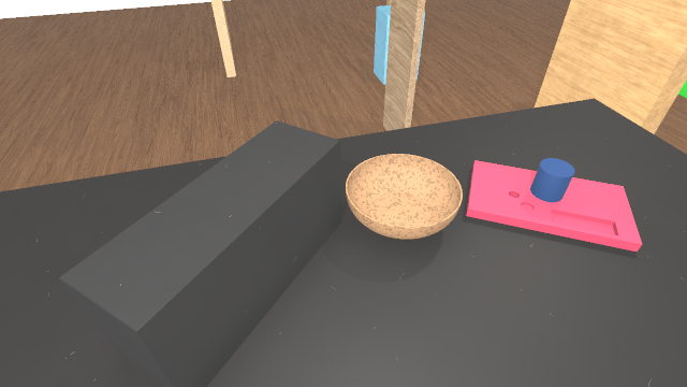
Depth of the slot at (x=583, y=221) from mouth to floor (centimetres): 0.7
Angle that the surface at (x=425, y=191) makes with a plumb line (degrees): 56
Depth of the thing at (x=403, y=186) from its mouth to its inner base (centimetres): 4.3
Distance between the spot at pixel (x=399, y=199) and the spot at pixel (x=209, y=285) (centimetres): 29.7
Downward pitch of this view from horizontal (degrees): 41
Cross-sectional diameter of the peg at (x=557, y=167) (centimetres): 4.1
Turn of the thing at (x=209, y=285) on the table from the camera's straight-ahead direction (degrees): 30
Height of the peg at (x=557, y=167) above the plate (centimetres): 4.2
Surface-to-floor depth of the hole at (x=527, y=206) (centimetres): 0.4
